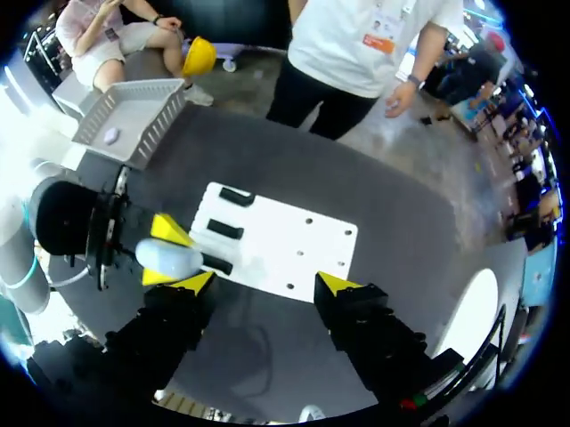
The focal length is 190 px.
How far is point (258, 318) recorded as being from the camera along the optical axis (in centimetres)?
28.5

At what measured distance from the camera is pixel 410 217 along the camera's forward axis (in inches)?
13.86

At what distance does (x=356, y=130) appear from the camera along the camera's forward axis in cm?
126.7

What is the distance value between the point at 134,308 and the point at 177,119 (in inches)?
17.35

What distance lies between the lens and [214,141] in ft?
1.212

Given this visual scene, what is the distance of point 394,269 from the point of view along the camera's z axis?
319mm

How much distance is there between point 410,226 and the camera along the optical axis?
34.6 centimetres

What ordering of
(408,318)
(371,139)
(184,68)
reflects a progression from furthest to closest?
(371,139), (184,68), (408,318)

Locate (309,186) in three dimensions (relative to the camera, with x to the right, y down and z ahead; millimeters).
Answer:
(67, -42, 357)

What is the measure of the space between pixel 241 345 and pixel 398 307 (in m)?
0.325

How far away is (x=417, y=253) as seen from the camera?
1.079 ft

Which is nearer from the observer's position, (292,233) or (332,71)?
(292,233)

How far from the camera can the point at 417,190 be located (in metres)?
0.373

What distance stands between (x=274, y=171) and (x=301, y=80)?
35.0cm

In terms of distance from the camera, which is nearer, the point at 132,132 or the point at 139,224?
the point at 139,224

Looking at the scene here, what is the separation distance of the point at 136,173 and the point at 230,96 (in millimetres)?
1280

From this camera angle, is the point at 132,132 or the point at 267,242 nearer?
the point at 267,242

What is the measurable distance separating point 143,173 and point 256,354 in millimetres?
433

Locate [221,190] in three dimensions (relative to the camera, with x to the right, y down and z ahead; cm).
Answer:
(-9.1, -3.0, 31.5)

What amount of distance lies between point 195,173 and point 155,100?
300 millimetres

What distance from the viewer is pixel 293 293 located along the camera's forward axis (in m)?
0.298

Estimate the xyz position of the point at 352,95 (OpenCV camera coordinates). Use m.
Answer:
(0.244, -0.354, 0.479)

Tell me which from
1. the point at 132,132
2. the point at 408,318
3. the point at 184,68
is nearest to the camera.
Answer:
the point at 408,318
